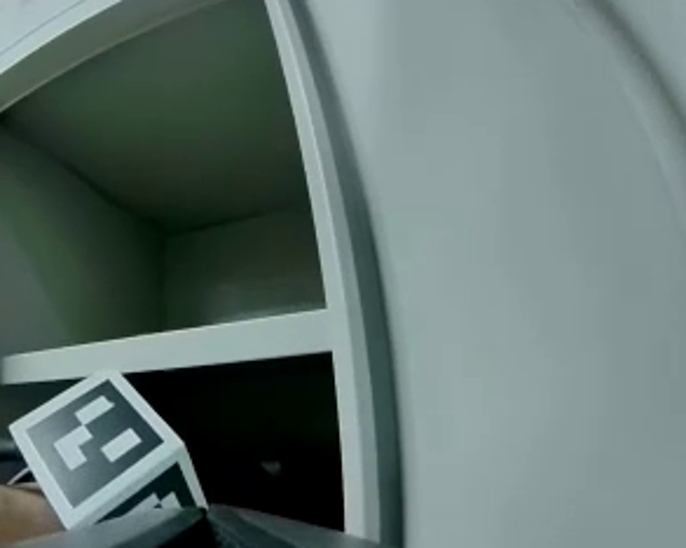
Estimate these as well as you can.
Q: From the camera's point of view, which is nearer: the point at (244, 155) or the point at (115, 509)?
[A] the point at (244, 155)
[B] the point at (115, 509)
A: B
Q: how far away is the point at (291, 305) from the camera in this shot
[A] 50.7cm
[B] 35.9cm
A: A
Q: At what distance from the camera does the point at (247, 125) appear?
[A] 70.2cm
[B] 7.1cm
[C] 15.2cm
[D] 32.7cm
A: D
Q: Find the distance between the point at (326, 12) and the camera.
[A] 8.8cm
[B] 37.9cm
[C] 14.4cm
[D] 23.3cm
A: C
Q: Which is the closer of the two, the point at (181, 17) or the point at (380, 127)?
[A] the point at (181, 17)
[B] the point at (380, 127)
A: B
